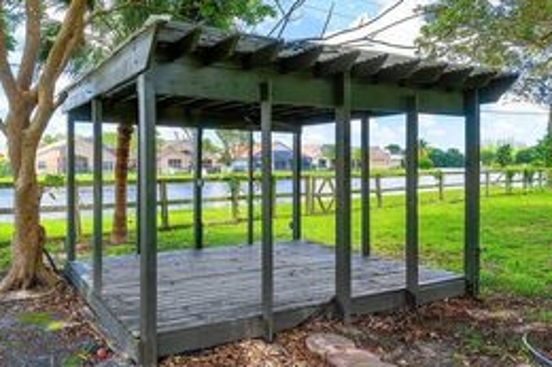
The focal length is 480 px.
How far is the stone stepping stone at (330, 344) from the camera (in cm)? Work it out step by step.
Edge pixels: (306, 344), (355, 344)
Physical size: about 38.9 cm
Size in the image = 355 - 306 = 49 px
Depth = focal length * physical size / size in the image = 480 * 38.9 / 49 = 381.1 cm
